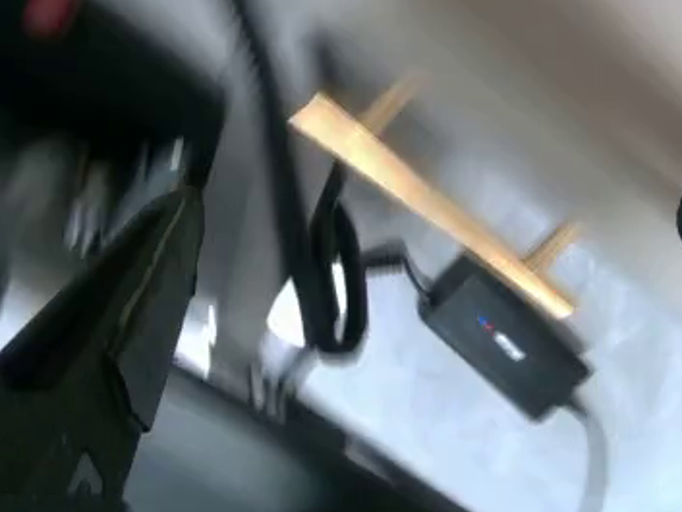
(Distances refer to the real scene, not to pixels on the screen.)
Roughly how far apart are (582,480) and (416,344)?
318 millimetres

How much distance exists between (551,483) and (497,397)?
0.556 feet

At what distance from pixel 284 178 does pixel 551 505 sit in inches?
26.66

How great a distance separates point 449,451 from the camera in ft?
2.898

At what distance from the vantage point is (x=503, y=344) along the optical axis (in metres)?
0.783

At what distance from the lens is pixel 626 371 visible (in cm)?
79.2

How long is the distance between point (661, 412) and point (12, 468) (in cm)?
89.1

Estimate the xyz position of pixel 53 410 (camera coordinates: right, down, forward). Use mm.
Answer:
(-33, 18, 77)

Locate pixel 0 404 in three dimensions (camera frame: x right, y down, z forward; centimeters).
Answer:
(-3.9, 1.7, 7.8)

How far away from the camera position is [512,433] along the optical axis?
85.3 cm

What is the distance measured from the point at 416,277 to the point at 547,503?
405 millimetres

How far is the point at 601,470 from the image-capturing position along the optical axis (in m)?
0.860

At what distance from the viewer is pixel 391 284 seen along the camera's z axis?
788 millimetres

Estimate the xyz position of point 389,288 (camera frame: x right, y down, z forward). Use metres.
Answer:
(0.062, 0.041, 0.790)

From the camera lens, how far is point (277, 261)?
531 millimetres

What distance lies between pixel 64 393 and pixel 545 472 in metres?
0.905

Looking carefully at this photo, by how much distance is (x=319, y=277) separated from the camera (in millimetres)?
524

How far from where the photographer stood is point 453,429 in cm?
86.6
